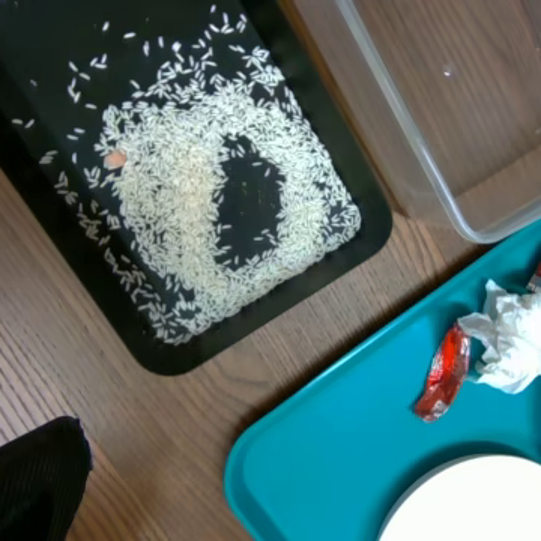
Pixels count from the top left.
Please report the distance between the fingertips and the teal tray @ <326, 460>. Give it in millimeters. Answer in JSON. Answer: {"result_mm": 295}
